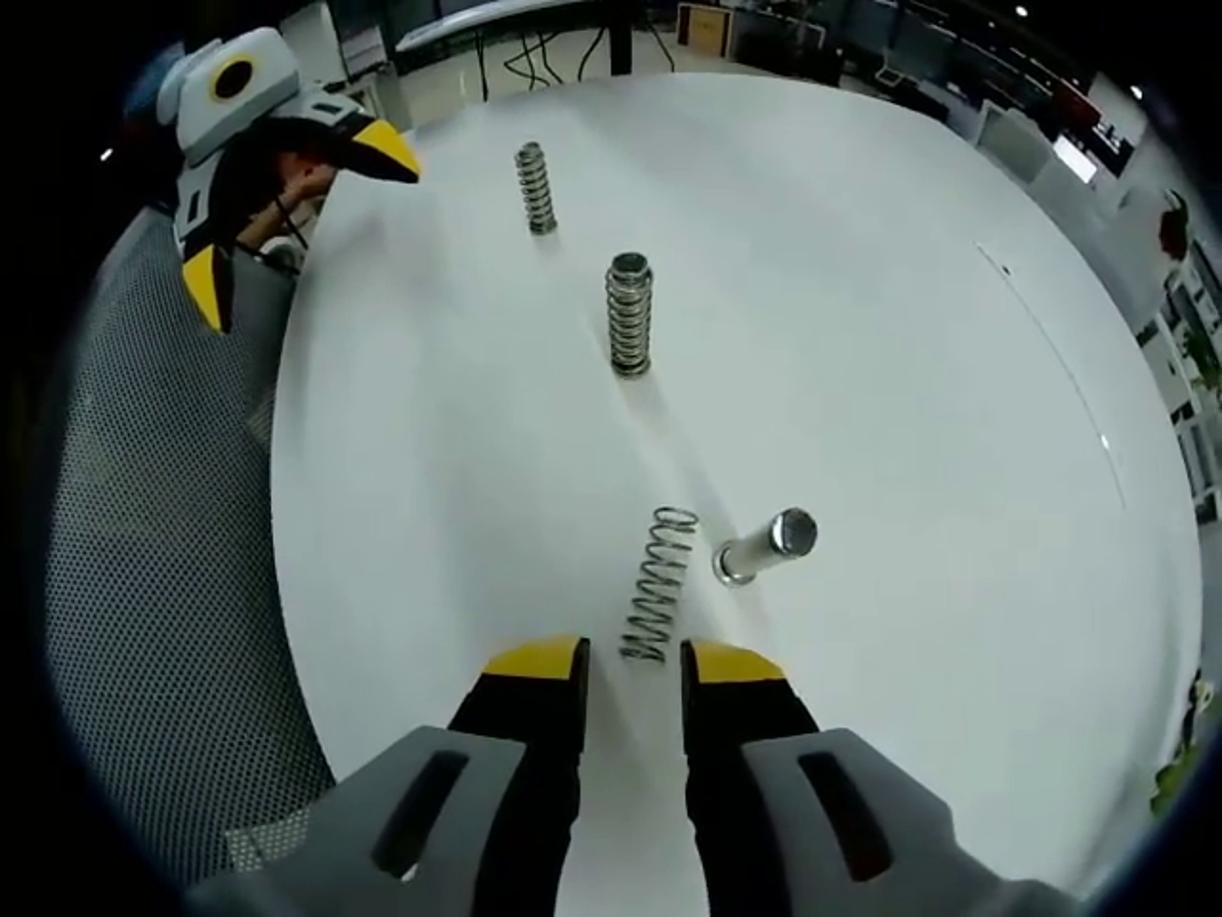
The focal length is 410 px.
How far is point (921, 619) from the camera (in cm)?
12.8
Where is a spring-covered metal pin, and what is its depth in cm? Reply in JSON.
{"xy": [631, 277], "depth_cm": 11.8}
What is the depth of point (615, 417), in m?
0.16
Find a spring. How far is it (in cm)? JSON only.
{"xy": [652, 619], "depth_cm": 13.4}
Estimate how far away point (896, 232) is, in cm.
22.2
